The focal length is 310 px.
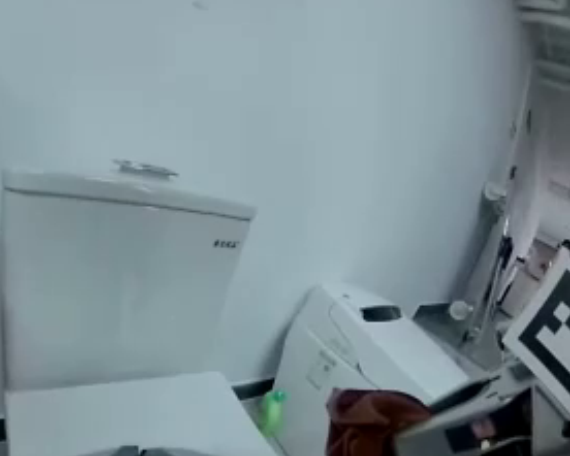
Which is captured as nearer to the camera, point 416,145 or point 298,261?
point 298,261

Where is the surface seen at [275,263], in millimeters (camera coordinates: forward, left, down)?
(903, 24, 96)

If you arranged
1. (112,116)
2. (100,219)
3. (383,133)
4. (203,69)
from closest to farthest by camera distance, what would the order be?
(100,219)
(112,116)
(203,69)
(383,133)

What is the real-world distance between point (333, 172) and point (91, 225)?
75.1 cm

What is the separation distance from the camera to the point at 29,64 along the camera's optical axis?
36.5cm

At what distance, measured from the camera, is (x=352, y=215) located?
109.9 cm

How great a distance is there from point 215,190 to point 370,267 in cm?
83.8

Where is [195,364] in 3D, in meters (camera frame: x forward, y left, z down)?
(0.507, 0.147, 0.241)

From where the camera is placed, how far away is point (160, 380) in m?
0.407

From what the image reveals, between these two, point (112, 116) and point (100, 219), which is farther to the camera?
point (112, 116)

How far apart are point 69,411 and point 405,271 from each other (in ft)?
5.249

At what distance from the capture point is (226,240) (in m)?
0.466

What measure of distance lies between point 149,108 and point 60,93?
6.29 inches

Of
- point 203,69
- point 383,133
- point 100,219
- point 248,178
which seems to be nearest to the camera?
point 100,219

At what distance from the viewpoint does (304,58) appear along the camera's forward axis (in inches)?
30.28

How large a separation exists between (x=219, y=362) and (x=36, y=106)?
2.704 ft

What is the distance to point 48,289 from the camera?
0.955 feet

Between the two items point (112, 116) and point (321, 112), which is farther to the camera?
point (321, 112)

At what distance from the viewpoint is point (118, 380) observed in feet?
1.306

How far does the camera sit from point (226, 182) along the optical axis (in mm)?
702

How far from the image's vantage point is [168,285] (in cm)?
41.5

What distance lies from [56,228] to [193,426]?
32.6cm

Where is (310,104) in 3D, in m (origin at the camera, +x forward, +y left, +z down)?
(0.821, -0.074, -0.303)
